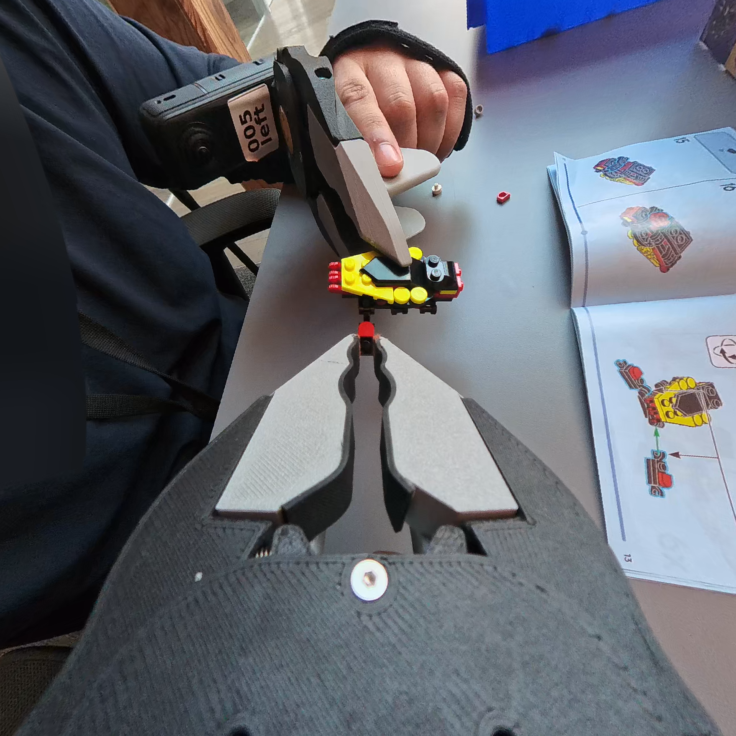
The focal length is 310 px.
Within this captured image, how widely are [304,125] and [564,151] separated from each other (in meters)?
0.20

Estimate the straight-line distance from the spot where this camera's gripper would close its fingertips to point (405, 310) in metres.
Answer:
0.02

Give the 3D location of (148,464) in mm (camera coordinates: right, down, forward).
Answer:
(-181, 79, 254)

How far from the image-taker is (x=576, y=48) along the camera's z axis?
0.28 m

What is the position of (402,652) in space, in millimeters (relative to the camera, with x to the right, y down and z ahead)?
(5, 39, 42)

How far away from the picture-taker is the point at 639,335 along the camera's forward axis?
0.16m

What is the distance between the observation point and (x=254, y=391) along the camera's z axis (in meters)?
0.24

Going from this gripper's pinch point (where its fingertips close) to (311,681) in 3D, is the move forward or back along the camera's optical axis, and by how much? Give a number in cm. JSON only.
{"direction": "back", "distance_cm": 11.3}

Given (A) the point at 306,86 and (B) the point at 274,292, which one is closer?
(A) the point at 306,86

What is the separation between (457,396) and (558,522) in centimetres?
4.2

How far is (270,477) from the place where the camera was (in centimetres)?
7.1

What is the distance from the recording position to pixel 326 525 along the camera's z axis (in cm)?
7.3

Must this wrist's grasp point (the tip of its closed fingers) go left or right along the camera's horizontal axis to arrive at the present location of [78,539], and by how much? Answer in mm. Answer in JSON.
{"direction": "left", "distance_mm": 203}

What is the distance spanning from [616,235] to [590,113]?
0.15 metres

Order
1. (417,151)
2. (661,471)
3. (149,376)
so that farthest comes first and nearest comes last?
(149,376)
(417,151)
(661,471)

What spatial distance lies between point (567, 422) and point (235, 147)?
0.27m

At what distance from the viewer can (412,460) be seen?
7.5 centimetres

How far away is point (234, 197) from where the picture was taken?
0.47m

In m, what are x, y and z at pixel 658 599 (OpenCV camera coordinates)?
(0.117, 0.093, 0.124)

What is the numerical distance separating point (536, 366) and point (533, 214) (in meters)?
0.12

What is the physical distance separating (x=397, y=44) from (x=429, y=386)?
0.21 metres

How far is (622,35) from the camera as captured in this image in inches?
10.52

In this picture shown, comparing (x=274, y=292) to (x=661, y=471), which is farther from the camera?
(x=274, y=292)

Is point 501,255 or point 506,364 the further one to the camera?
point 501,255

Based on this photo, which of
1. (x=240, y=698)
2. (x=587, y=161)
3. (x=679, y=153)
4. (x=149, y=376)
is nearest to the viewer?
(x=240, y=698)

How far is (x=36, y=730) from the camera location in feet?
0.13

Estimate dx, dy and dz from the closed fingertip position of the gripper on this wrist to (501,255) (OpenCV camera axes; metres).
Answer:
(0.094, -0.065, 0.063)
